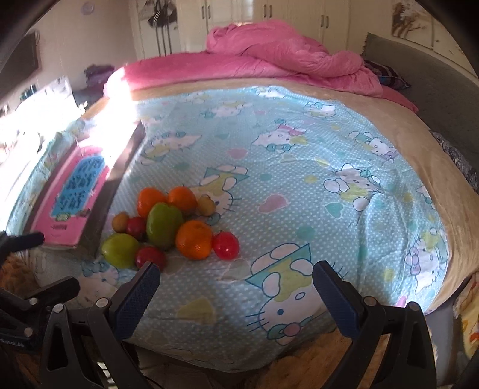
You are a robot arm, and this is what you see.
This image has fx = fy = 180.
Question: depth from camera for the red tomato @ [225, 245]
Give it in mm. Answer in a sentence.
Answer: From the viewpoint of this photo, the red tomato @ [225, 245] is 176 mm away.

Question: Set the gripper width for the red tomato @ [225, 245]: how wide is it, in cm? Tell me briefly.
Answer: For the red tomato @ [225, 245], the width is 2.8 cm.

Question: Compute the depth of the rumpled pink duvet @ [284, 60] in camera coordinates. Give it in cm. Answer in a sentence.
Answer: The z-distance from the camera to the rumpled pink duvet @ [284, 60] is 49.0 cm.

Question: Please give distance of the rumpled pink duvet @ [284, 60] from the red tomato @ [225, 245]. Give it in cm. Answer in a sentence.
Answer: A string stretched from the rumpled pink duvet @ [284, 60] to the red tomato @ [225, 245] would measure 68.3 cm.

